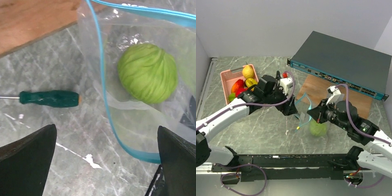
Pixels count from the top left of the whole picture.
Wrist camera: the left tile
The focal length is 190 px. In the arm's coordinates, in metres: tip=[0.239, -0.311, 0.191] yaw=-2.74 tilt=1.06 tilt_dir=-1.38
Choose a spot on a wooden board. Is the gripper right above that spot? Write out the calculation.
Wooden board: at (16, 21)
Spot straight below the gripper: (72, 131)
Offset right in the picture ≈ -0.095 m
Offset up in the picture ≈ 0.161 m
Picture right, in the arm's axes = (cos(yaw), sin(yaw)) = (cos(-2.74), sin(-2.74)) = (-0.920, -0.391)
Picture up, in the arm's axes = (-sin(yaw), cos(yaw)) = (0.391, -0.920)
Move = offset right × picture right + offset up × picture up = -0.095 × (-0.920, -0.391) + 0.161 × (0.391, -0.920) = (0.150, -0.111) m
New position = tip + move = (0.239, -0.311) + (0.150, -0.111) = (0.389, -0.422) m
Length of the move = √(0.150² + (-0.111)²) = 0.187 m
Lined up (within 0.02 m)? 0.187 ≥ 0.02, so no
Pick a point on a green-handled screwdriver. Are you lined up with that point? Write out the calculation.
Green-handled screwdriver: at (49, 99)
Spot straight below the gripper: (72, 131)
Offset right in the picture ≈ -0.041 m
Offset up in the picture ≈ 0.048 m
Picture right, in the arm's axes = (cos(yaw), sin(yaw)) = (cos(-2.74), sin(-2.74)) = (-0.920, -0.391)
Picture up, in the arm's axes = (-sin(yaw), cos(yaw)) = (0.391, -0.920)
Move = offset right × picture right + offset up × picture up = -0.041 × (-0.920, -0.391) + 0.048 × (0.391, -0.920) = (0.056, -0.028) m
New position = tip + move = (0.239, -0.311) + (0.056, -0.028) = (0.295, -0.339) m
Length of the move = √(0.056² + (-0.028)²) = 0.063 m
Lined up (within 0.02 m)? 0.063 ≥ 0.02, so no
